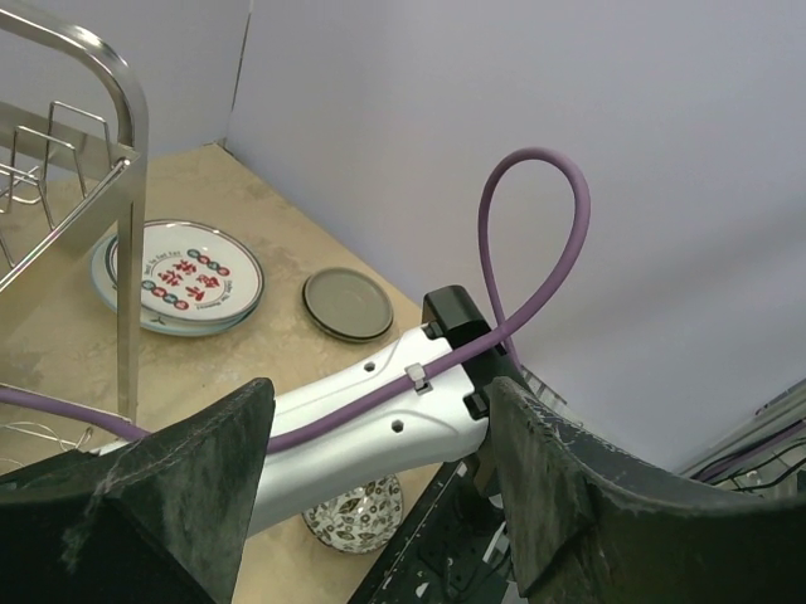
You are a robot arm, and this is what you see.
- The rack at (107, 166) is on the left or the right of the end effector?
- Left
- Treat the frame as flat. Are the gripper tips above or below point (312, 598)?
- Above
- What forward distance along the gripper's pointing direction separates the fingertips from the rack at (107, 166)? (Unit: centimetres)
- 17 centimetres
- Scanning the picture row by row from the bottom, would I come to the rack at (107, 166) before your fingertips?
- No
